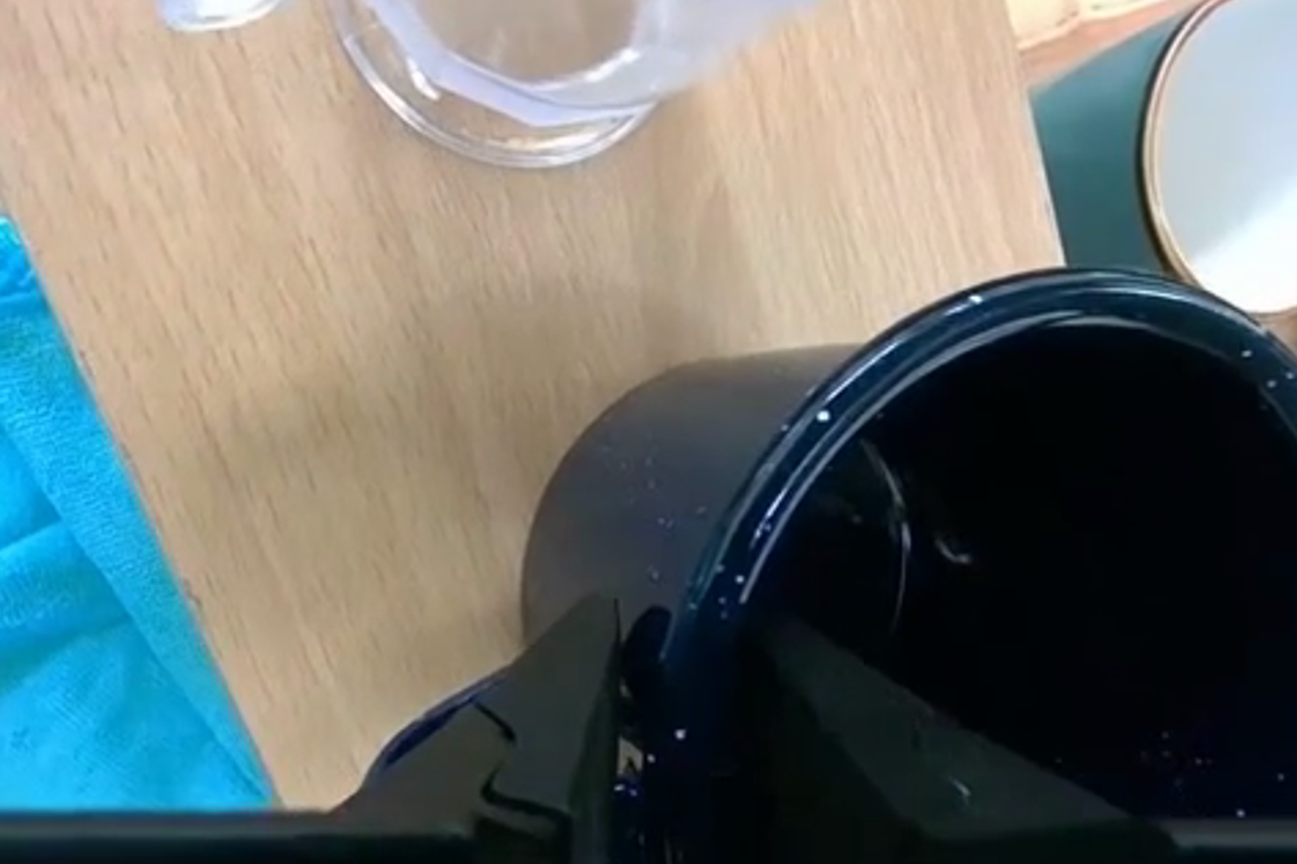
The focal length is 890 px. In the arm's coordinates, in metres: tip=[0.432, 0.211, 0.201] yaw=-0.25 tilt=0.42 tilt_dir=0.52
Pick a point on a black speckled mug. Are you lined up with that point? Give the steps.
Black speckled mug: pixel (1040, 588)
Where the gripper would land: (557, 565)
Offset right in the picture ≈ 0.073 m
Offset up in the picture ≈ -0.001 m
Picture right, in the arm's axes = (cos(yaw), sin(yaw)) = (cos(-0.25), sin(-0.25)) = (0.969, -0.247)
Picture up, in the arm's axes = (-sin(yaw), cos(yaw)) = (0.247, 0.969)
Move = offset right × picture right + offset up × picture up = 0.073 × (0.969, -0.247) + (-0.001) × (0.247, 0.969) = (0.070, -0.019) m
Goal = tip + move = (0.432, 0.211) + (0.070, -0.019) = (0.502, 0.192) m
Length of the move = √(0.070² + (-0.019)²) = 0.073 m
Lined up (within 0.02 m)? 0.073 ≥ 0.02, so no
